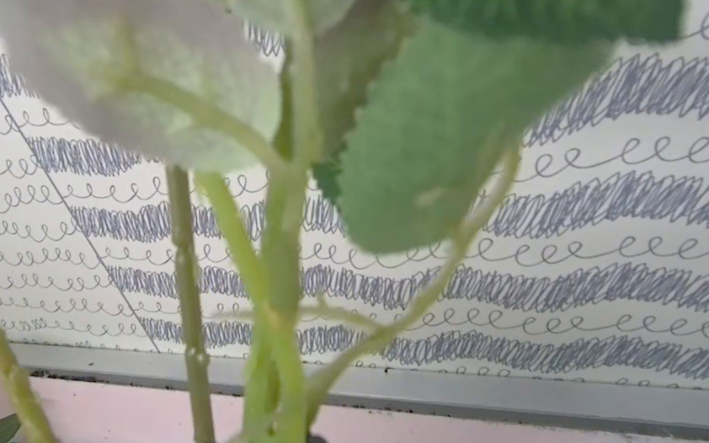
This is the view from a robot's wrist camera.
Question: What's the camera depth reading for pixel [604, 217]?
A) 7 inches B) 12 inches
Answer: B

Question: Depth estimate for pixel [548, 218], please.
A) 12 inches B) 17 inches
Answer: A

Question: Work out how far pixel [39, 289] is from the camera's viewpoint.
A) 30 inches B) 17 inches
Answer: B

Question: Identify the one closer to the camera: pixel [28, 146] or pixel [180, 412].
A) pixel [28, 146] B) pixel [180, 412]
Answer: A

